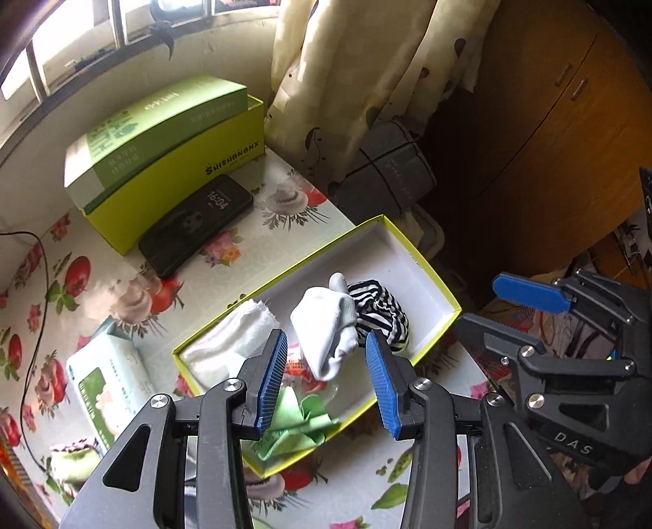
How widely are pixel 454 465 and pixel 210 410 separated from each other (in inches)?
2.84

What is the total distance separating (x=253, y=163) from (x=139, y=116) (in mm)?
198

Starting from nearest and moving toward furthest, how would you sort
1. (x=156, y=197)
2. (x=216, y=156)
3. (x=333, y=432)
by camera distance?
(x=333, y=432) < (x=156, y=197) < (x=216, y=156)

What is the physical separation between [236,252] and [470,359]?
331 mm

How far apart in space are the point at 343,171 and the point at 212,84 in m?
0.277

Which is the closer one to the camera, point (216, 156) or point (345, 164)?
point (216, 156)

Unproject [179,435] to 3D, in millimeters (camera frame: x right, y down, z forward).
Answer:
(-50, 56, 62)

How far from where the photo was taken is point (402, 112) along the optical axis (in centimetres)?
61.7

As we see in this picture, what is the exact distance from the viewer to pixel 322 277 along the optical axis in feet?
0.938

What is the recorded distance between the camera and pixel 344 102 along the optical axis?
339 mm

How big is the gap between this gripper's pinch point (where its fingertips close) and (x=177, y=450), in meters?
0.092

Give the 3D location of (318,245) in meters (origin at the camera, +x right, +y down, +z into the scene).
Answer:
(-0.007, -0.035, 0.312)

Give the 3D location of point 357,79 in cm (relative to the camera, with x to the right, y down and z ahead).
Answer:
(5.2, -30.4, 30.4)

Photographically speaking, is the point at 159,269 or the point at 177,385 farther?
the point at 159,269

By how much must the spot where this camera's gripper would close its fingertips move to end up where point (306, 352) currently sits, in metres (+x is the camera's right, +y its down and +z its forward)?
(-0.016, 0.035, 0.084)

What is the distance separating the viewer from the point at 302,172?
43.1 cm

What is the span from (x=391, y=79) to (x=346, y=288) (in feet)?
1.112

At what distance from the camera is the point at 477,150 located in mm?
652

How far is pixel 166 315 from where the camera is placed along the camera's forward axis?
0.249m

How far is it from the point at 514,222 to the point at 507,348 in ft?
2.841

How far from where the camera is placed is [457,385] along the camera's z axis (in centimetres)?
26.4

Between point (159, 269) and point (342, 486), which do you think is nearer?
point (342, 486)

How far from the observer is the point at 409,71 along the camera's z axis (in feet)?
1.553

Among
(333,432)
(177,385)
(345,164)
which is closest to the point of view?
(333,432)

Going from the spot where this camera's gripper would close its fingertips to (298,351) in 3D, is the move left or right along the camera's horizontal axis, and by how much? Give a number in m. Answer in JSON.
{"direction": "left", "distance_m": 0.024}

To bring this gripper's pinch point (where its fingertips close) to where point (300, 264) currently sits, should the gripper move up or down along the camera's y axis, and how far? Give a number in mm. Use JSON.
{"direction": "up", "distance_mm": 44}

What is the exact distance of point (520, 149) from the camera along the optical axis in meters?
0.527
